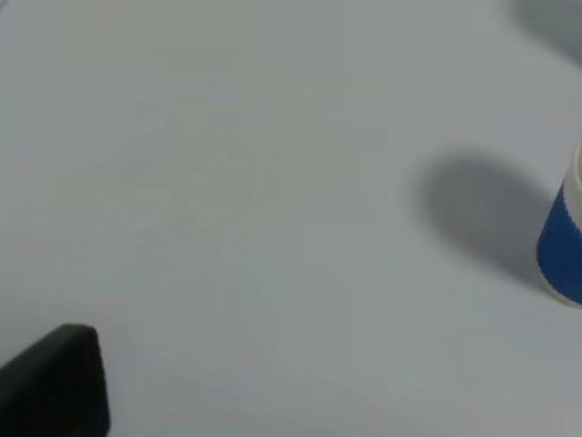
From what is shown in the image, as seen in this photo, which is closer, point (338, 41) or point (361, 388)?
point (361, 388)

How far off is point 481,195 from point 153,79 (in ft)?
0.719

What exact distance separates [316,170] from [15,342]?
7.21 inches

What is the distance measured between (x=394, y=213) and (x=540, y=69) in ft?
0.554

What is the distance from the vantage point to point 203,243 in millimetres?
379

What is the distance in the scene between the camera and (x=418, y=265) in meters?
0.374

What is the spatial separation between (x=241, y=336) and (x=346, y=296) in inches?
2.26

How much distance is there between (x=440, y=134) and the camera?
0.436 metres

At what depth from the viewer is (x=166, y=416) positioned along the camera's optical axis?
320 millimetres

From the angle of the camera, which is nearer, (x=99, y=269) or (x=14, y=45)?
(x=99, y=269)

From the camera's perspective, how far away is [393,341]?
13.63 inches

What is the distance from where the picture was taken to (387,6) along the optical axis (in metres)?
0.513

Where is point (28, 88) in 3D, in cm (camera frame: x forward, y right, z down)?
(44.8, -16.4, -8.1)

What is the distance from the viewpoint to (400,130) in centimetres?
43.6

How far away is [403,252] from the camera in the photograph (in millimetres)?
379

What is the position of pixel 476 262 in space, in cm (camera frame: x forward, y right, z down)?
(37.7, 10.0, 2.3)

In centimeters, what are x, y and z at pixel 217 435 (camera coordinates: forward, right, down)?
(31.5, -3.2, 9.5)

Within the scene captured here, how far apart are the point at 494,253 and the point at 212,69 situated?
0.715 ft

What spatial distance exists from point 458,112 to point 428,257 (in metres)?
0.118

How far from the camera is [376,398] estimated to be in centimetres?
32.8

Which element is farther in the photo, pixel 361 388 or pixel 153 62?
pixel 153 62
